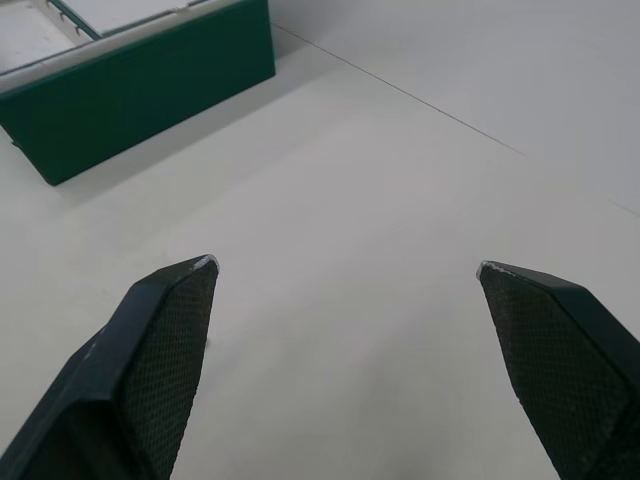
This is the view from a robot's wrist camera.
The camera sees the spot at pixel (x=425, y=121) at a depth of 243mm.
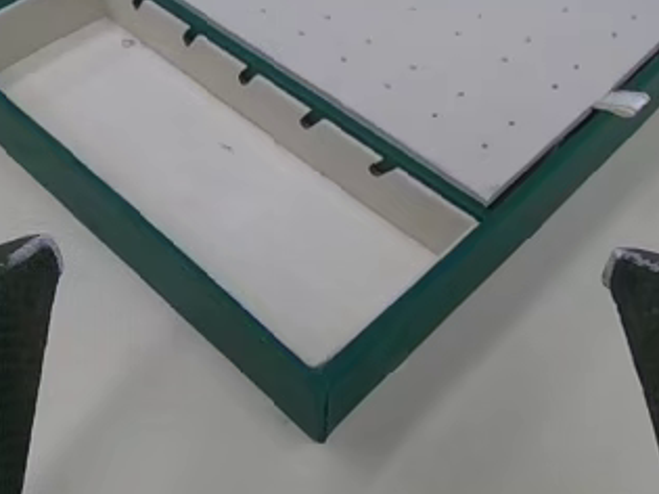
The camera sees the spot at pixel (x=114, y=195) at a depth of 179mm.
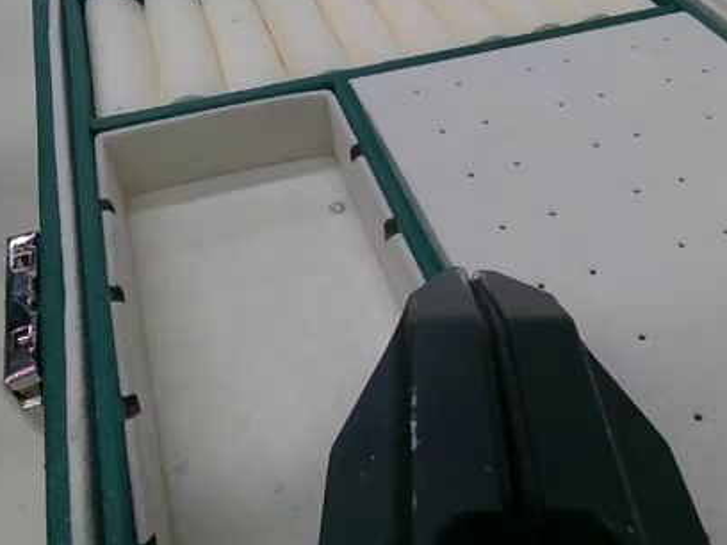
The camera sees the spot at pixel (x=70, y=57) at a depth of 164mm.
